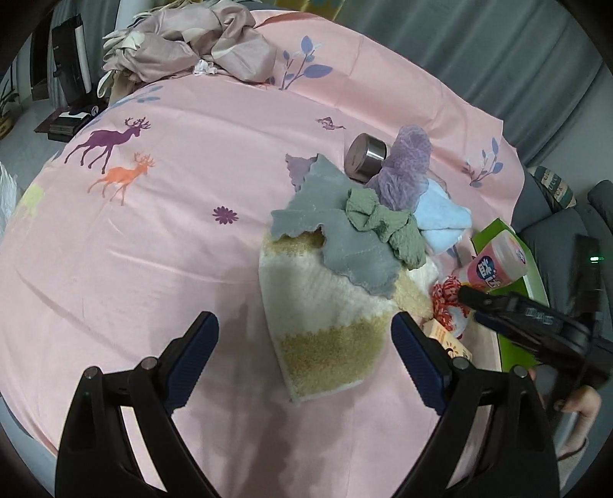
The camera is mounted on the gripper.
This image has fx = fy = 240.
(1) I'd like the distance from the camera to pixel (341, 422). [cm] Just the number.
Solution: 13.9
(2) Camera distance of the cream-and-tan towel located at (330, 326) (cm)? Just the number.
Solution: 17.4
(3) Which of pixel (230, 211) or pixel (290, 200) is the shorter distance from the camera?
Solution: pixel (230, 211)
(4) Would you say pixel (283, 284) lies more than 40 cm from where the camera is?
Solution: No
